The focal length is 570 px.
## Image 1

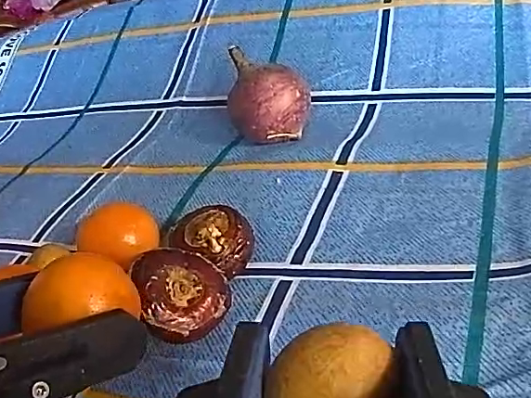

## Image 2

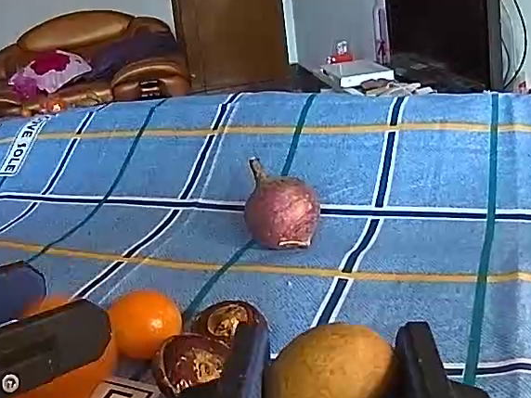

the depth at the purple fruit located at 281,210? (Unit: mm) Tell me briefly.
About 353mm.
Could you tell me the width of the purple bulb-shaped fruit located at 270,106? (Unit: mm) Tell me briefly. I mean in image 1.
Around 49mm across.
